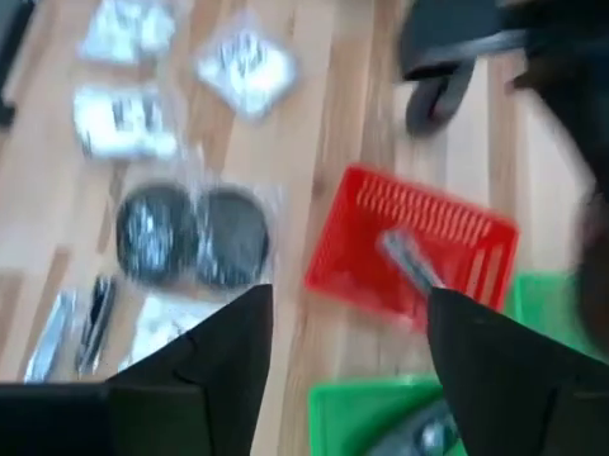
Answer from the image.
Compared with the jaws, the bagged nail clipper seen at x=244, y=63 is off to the left.
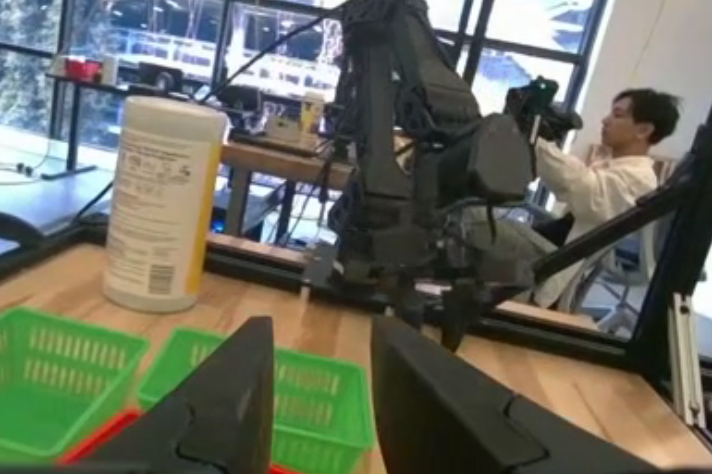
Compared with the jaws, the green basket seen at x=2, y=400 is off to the left.
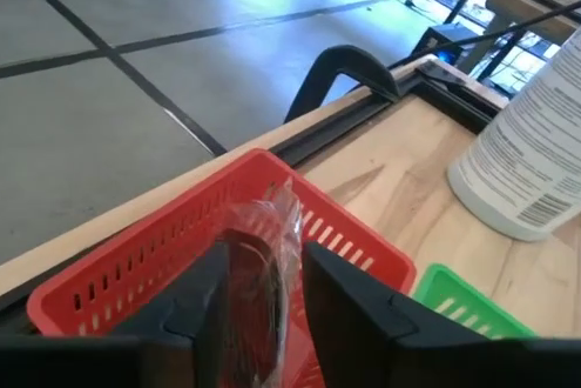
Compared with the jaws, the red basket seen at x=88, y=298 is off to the left.
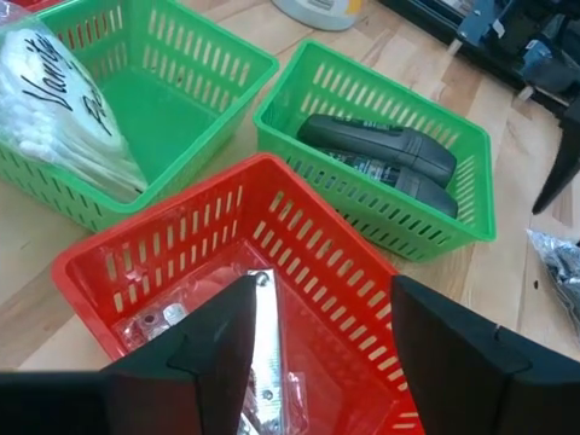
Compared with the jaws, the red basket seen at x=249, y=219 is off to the left.
